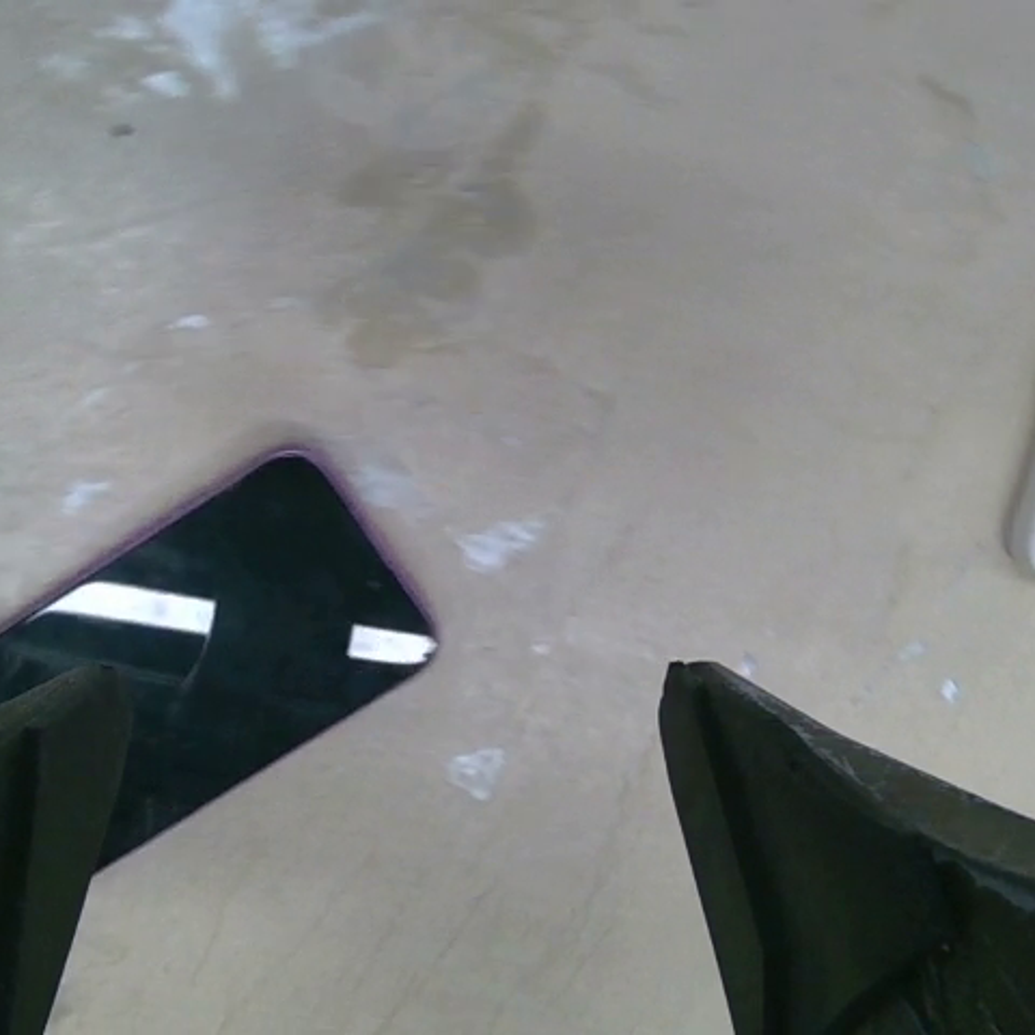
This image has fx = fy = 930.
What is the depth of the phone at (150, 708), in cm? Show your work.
Actual size: about 7.0 cm
Endpoints: (71, 581), (208, 801)
Size in the image = sqrt((208 - 71)^2 + (801 - 581)^2) = 259 px
Depth = focal length * actual size / size in the image = 930 * 7.0 / 259 = 25.1 cm
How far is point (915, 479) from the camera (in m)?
0.264
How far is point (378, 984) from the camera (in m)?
0.287
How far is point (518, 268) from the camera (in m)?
0.229
